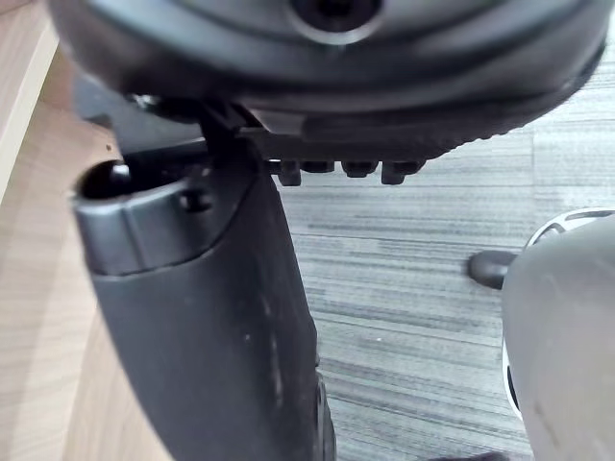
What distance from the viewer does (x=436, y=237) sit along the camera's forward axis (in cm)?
57.3

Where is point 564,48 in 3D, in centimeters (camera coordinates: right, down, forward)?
(4.0, -3.0, 4.5)

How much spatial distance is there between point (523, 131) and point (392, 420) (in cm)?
60.3

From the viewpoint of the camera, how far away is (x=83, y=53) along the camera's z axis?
0.044 meters

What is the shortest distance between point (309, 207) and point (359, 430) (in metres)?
0.467

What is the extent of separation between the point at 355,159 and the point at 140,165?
0.182 feet

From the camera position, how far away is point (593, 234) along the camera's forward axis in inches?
5.05

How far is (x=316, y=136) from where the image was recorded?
0.209 feet

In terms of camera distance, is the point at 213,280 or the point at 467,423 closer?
the point at 213,280

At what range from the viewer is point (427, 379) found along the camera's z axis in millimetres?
530

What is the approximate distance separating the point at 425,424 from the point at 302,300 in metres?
0.576

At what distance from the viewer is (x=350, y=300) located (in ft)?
1.991

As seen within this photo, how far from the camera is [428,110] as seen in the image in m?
0.053

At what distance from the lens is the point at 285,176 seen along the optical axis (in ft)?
0.370

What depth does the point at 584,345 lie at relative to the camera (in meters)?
0.116

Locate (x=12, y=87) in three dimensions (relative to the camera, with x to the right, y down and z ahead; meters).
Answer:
(-0.346, -0.170, 0.318)

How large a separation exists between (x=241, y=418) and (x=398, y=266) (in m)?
0.557

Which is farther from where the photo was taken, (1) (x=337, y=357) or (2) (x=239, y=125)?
(1) (x=337, y=357)

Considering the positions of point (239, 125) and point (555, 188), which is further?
point (555, 188)

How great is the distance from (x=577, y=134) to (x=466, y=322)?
0.400 meters

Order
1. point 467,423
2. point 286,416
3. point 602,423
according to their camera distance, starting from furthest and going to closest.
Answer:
point 467,423
point 602,423
point 286,416

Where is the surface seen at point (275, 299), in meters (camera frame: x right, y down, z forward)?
(-0.009, 0.015, 0.067)

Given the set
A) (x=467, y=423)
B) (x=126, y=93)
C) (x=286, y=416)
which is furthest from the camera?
(x=467, y=423)
